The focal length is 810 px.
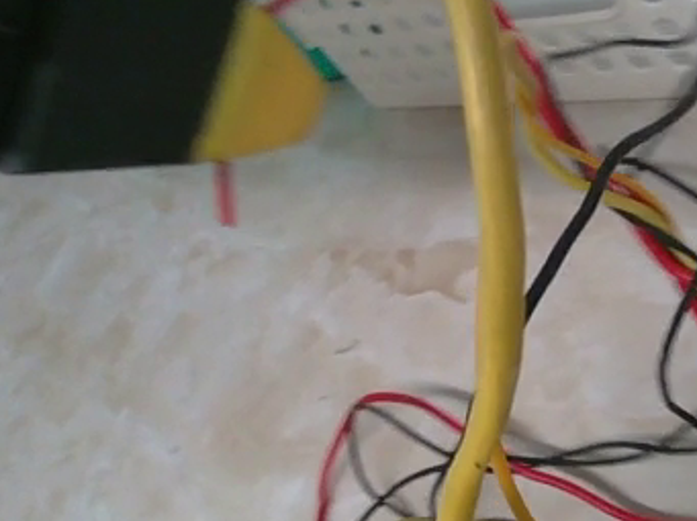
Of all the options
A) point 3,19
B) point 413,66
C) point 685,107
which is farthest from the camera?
point 413,66

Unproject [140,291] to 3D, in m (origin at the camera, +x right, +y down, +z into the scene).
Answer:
(-0.102, 0.015, 0.416)

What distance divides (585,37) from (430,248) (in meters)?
0.097

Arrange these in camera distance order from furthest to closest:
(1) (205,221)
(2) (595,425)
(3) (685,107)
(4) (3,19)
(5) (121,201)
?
(5) (121,201)
(1) (205,221)
(3) (685,107)
(2) (595,425)
(4) (3,19)

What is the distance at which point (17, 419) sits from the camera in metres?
0.412

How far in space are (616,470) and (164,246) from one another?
0.279 m

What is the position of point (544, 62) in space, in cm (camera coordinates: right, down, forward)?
(7.3, -7.4, 29.2)

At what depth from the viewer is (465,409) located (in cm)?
26.5

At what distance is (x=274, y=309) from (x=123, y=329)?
0.322 feet

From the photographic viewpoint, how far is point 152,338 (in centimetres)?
38.6

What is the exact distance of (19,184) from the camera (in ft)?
1.945

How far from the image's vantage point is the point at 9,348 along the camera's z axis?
18.16 inches

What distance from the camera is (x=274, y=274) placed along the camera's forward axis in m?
0.360

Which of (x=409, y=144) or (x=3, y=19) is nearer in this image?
(x=3, y=19)

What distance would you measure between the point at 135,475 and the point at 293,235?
0.119 metres

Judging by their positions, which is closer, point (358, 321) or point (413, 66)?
point (358, 321)

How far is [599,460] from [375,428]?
0.272 ft

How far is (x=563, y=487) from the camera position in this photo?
0.220m

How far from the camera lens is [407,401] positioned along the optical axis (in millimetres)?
273

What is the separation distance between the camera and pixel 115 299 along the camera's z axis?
1.400 ft

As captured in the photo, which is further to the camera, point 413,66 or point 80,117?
point 413,66

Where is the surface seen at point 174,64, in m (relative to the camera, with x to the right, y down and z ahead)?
(-0.033, -0.038, 0.161)

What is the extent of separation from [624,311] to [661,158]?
6.1cm
